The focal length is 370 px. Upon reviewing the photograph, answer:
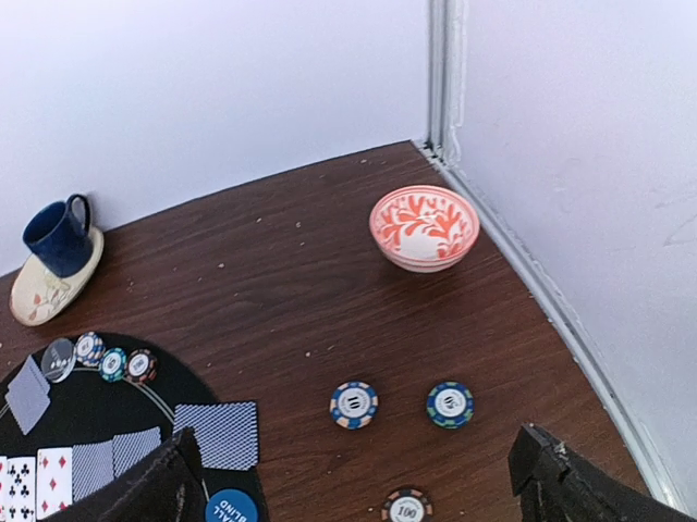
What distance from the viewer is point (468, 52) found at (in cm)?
43.8

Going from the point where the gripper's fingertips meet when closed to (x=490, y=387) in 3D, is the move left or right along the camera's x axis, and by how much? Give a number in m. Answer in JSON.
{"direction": "right", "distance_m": 0.125}

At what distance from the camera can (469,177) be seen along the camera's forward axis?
57.0cm

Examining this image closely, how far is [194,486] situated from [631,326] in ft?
1.267

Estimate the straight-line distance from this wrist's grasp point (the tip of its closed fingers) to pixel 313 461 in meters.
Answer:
0.232

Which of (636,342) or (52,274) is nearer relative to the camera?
(636,342)

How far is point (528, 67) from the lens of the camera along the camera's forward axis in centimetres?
33.7

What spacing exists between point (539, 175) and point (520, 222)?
8.8 centimetres

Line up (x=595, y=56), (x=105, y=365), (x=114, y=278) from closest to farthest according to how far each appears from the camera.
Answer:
1. (x=595, y=56)
2. (x=105, y=365)
3. (x=114, y=278)

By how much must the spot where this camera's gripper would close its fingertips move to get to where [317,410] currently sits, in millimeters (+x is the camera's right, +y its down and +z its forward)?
(-35, 84, 224)

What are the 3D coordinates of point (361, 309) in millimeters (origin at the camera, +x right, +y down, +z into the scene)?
(7, 54, 386)

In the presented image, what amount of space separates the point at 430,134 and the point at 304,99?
0.227 meters

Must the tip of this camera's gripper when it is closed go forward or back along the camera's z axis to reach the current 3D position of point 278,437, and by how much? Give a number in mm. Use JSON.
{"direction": "forward", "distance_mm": 210}

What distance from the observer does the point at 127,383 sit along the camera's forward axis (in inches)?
13.37

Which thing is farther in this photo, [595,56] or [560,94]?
[560,94]

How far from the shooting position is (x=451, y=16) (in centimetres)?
41.8

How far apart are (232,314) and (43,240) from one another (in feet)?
0.977

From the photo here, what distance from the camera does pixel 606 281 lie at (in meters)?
0.323

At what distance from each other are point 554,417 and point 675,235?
0.193 metres

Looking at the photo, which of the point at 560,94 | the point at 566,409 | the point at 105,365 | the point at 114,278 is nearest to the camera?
the point at 566,409

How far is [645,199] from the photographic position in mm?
246

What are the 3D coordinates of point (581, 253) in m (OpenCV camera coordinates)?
(0.249, -0.005, 0.354)

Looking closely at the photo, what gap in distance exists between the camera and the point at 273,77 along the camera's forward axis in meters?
0.455

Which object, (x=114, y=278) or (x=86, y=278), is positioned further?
(x=114, y=278)

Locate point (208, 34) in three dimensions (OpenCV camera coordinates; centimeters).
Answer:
(-18.2, -28.0, 38.0)

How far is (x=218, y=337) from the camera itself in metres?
0.376

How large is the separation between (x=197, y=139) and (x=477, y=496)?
0.543 metres
